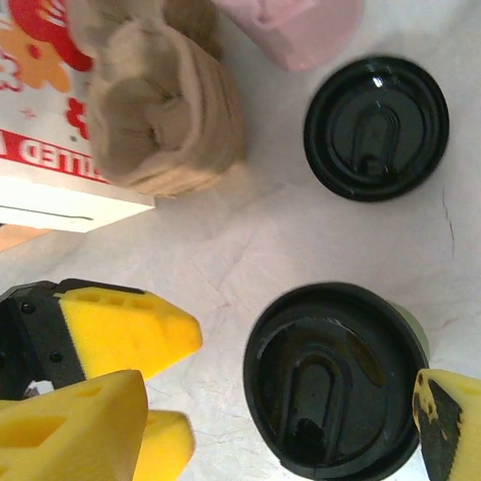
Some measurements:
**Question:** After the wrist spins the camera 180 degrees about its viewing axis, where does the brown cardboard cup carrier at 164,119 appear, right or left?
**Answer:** right

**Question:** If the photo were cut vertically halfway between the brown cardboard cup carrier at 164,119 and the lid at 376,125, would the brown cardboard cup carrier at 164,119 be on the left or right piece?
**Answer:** left

